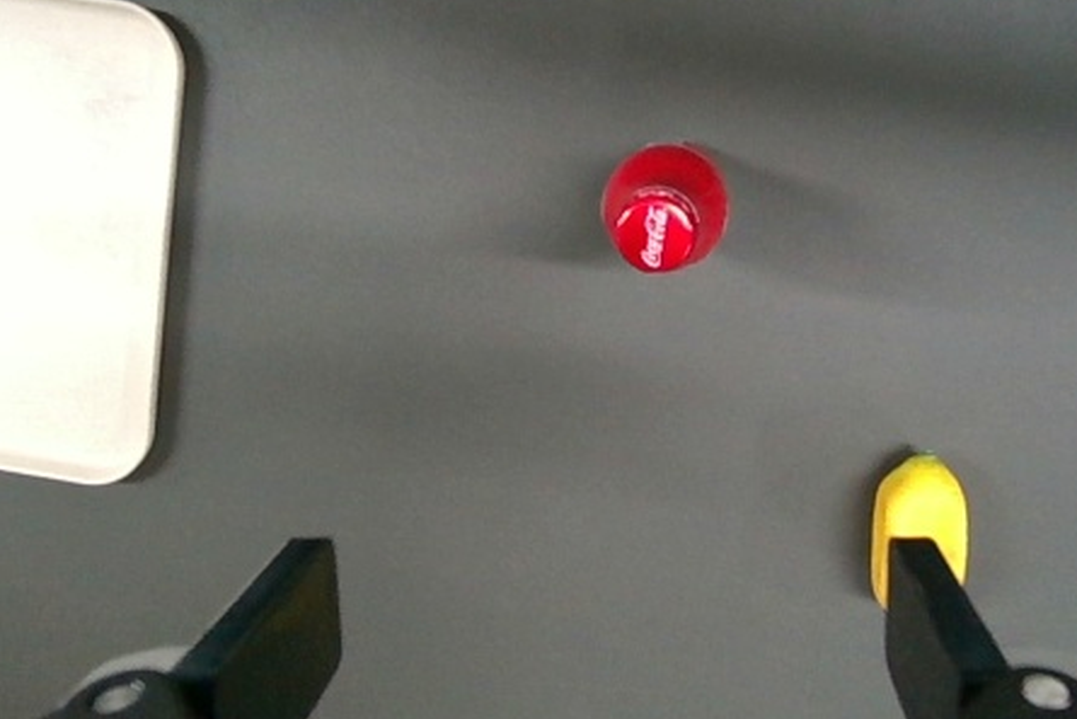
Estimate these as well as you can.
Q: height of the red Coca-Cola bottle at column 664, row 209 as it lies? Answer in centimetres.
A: 18.1 centimetres.
